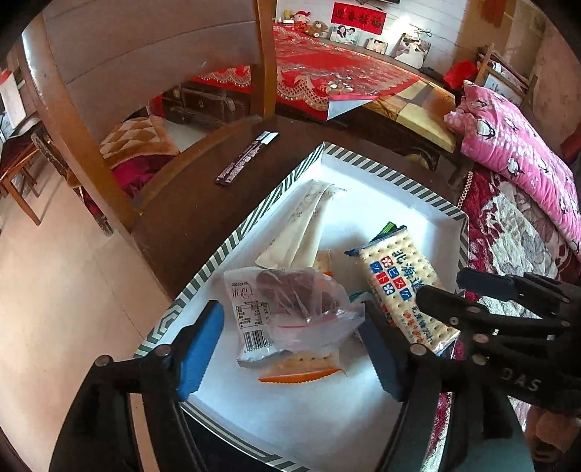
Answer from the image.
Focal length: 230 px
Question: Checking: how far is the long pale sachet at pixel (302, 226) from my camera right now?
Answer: Roughly 21.2 cm.

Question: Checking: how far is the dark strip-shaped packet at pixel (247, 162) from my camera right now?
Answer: Roughly 30.6 cm.

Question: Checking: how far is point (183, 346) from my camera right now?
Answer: Roughly 7.4 cm.

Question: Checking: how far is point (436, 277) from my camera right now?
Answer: Roughly 16.4 cm.

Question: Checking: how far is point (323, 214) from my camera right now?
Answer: Roughly 22.1 cm.

